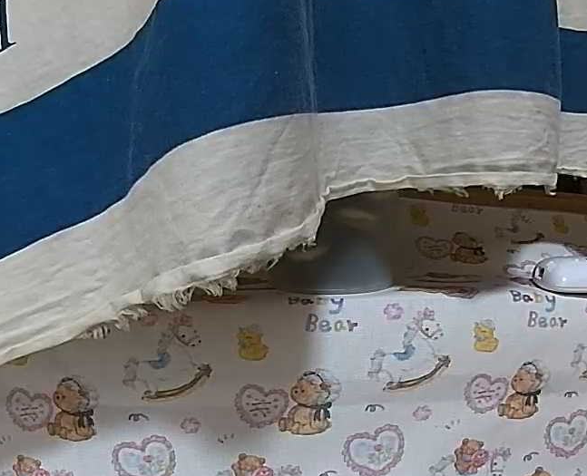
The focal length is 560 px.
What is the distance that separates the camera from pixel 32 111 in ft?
0.745

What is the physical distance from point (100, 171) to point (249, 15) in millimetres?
86

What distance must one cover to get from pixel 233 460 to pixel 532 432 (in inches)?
7.31

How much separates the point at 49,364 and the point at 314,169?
0.176 m

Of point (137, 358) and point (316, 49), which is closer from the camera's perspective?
point (316, 49)

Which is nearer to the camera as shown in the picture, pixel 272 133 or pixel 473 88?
pixel 272 133

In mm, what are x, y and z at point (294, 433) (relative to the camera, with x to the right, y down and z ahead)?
(0, 107, 291)

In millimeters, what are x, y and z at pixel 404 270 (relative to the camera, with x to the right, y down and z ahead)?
(78, 22, 390)

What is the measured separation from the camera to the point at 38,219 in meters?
0.224

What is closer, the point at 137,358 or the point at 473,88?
the point at 473,88

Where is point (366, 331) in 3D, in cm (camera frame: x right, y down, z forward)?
(3.9, 5.0, 29.5)

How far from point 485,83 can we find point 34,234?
21.2cm

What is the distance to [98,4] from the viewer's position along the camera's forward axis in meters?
0.225

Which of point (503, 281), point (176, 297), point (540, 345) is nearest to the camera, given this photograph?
point (176, 297)

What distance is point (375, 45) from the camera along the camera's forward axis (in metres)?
0.267

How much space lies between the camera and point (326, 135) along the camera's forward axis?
0.264 m

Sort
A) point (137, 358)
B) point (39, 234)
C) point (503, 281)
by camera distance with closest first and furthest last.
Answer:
point (39, 234) < point (137, 358) < point (503, 281)

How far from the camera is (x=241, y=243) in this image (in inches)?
7.38

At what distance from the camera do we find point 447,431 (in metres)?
0.302

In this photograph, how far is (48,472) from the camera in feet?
0.907

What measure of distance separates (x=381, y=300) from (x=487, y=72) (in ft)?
0.443

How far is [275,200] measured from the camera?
0.195 m

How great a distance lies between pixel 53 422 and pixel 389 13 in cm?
27.9
